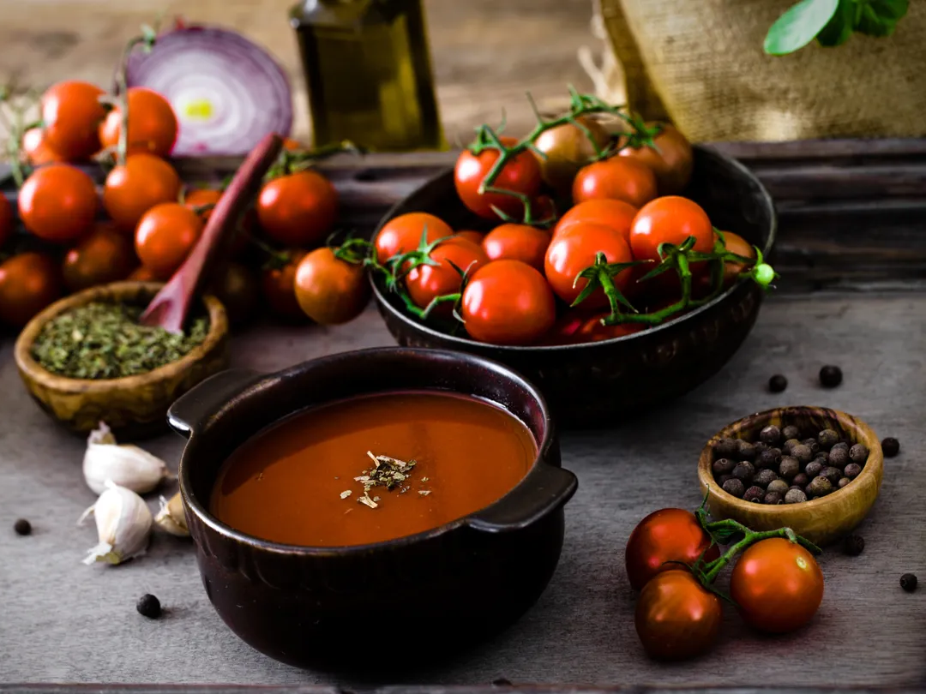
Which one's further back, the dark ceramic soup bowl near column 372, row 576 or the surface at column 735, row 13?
surface at column 735, row 13
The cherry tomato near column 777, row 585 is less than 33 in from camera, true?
Yep.
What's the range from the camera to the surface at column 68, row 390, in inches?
28.6
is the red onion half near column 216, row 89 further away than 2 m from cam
Nope.
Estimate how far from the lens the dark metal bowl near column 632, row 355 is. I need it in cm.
66.0
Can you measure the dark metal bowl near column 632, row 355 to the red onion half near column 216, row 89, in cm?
36.1
